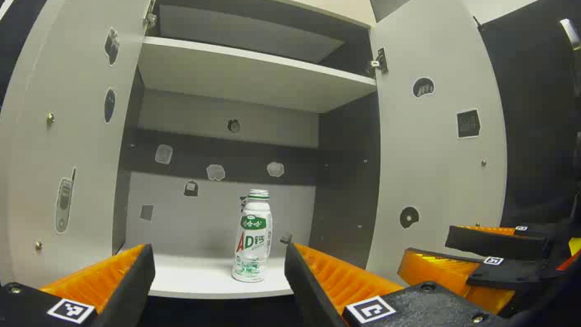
How far back from the lens is the white bottle at column 254, row 236?
1: 228 millimeters 2: 427 millimeters
Answer: 2: 427 millimeters
Give the depth of the point at column 395, row 271 relative to the camera.
1: 680 millimeters 2: 417 millimeters
Answer: 2: 417 millimeters
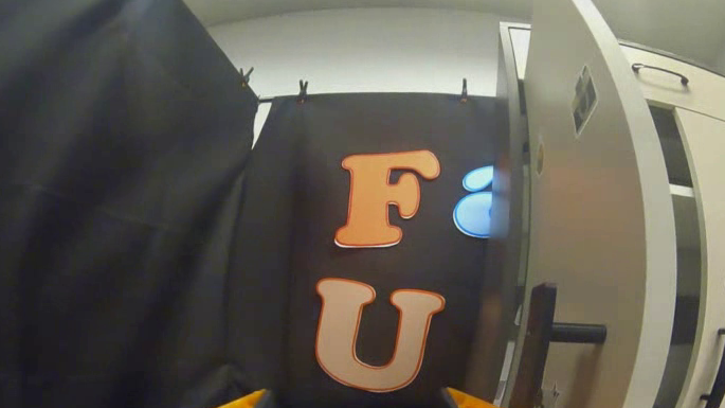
How far back from the lens is the point at column 188, row 36?
1: 662 millimeters 2: 5214 millimeters 3: 2621 millimeters 4: 1317 millimeters
Answer: 1: 662 millimeters
Give the depth of the point at column 446, row 305 relative to the camera.
1: 787 millimeters 2: 460 millimeters
Answer: 1: 787 millimeters
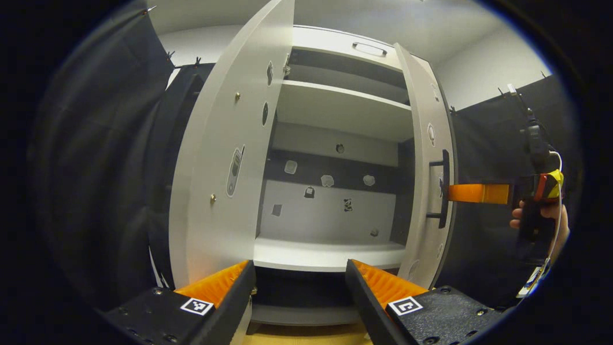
How far back from the lens is the point at column 293, row 189?
1: 191 millimeters 2: 611 millimeters 3: 415 millimeters 4: 281 millimeters
Answer: 2: 611 millimeters
Give the depth of the point at column 298, row 233 relative to the camera.
1: 596 millimeters 2: 993 millimeters
Answer: 1: 596 millimeters
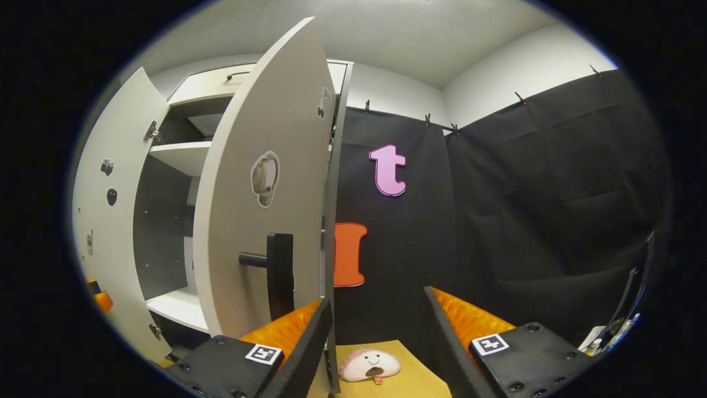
How far back from the lens is the small plush toy at column 371, row 363?
1: 445 millimeters 2: 253 millimeters
Answer: 1: 445 millimeters
Give the depth of the point at column 488, row 291 relative to the camera.
1: 678 millimeters 2: 1217 millimeters
Answer: 1: 678 millimeters
